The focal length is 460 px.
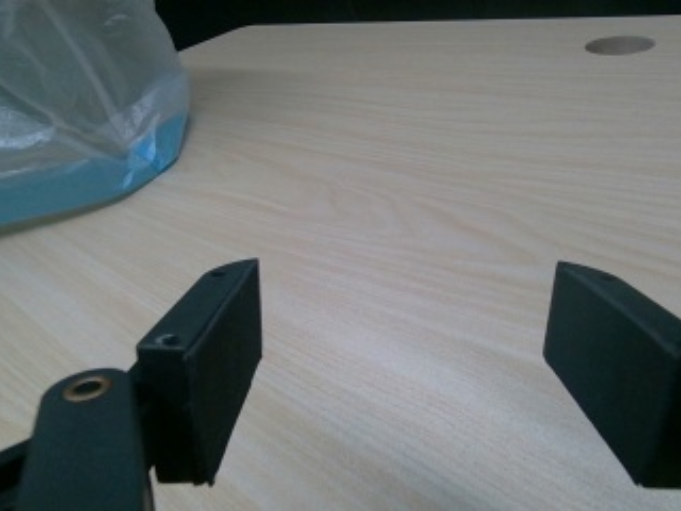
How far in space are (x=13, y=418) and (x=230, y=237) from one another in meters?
0.122

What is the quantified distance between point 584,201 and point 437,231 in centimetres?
7.2

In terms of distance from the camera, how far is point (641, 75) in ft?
1.021

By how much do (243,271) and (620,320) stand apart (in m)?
0.066

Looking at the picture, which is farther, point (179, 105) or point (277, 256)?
point (179, 105)

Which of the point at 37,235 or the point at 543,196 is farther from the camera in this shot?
the point at 37,235

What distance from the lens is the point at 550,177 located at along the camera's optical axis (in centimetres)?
23.7

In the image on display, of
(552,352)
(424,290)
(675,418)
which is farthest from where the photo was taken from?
(424,290)

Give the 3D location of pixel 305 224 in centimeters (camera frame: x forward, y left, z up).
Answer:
(24.9, 1.8, 1.7)

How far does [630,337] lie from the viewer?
7.0 centimetres

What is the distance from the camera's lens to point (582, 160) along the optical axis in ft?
0.799

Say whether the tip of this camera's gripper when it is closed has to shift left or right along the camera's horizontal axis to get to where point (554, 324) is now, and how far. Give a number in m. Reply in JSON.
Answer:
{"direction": "right", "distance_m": 0.030}

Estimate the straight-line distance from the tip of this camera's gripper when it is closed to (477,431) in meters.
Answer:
0.062

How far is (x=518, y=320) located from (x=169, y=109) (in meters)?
0.304

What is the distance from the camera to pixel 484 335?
0.550ft

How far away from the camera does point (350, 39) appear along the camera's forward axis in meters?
0.539

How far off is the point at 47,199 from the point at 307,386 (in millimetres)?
251

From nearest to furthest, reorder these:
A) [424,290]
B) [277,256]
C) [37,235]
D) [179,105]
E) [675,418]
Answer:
1. [675,418]
2. [424,290]
3. [277,256]
4. [37,235]
5. [179,105]

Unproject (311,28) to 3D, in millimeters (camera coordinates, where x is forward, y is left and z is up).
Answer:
(626, 38, 307)

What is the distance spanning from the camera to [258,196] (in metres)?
0.284

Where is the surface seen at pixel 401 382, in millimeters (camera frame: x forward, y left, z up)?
(159, -21, -44)

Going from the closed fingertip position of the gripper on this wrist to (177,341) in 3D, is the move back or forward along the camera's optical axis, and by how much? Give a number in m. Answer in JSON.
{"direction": "back", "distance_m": 0.046}

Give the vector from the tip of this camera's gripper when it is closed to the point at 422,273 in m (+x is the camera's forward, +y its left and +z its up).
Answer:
(0.088, -0.022, -0.001)

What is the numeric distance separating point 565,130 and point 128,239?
26.8 centimetres

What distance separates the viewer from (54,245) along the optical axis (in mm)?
290

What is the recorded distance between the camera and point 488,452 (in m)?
0.134

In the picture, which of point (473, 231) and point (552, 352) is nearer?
point (552, 352)
